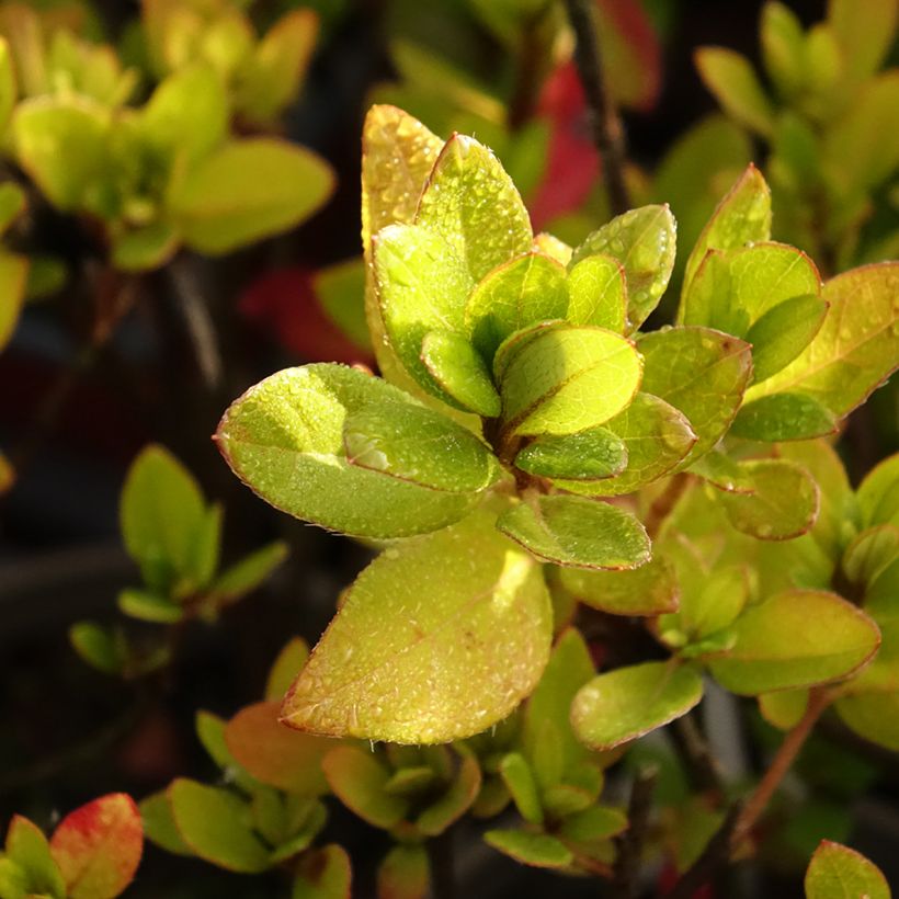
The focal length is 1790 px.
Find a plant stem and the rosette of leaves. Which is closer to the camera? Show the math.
Plant stem: pixel (781, 764), depth ≈ 16.9 cm
Rosette of leaves: pixel (169, 562), depth ≈ 20.0 cm
Compare the depths: 16.9 < 20.0
Answer: plant stem
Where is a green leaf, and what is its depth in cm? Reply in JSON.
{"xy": [429, 643], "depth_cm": 15.1}
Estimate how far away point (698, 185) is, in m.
0.248
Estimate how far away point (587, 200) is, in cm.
26.4
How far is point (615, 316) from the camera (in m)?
0.144
